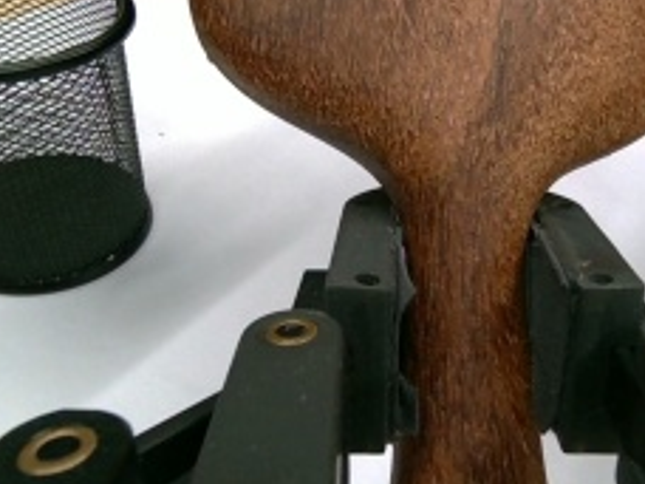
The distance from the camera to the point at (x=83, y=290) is 26.1 centimetres.
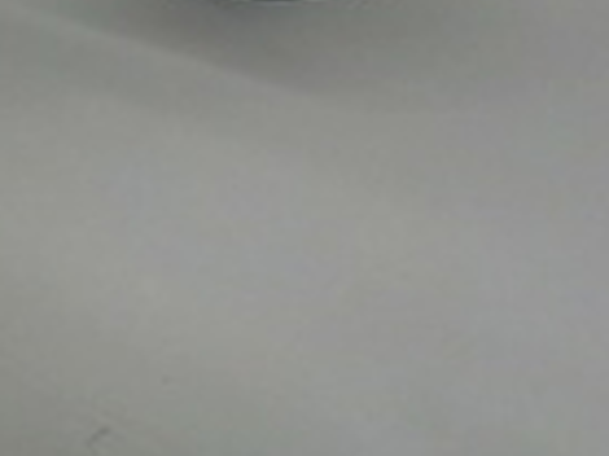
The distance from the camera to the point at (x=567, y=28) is 31.1 centimetres.
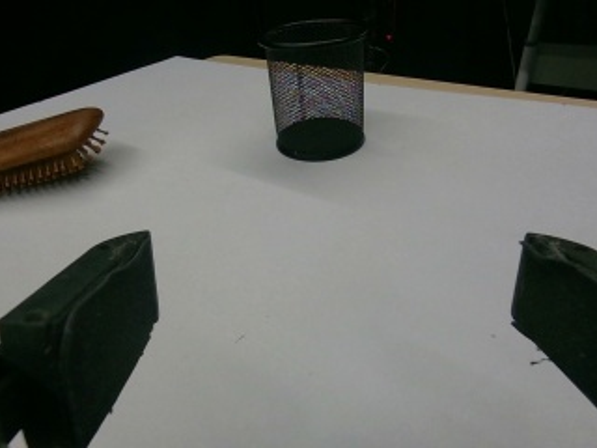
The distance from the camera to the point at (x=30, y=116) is 51.8 centimetres.
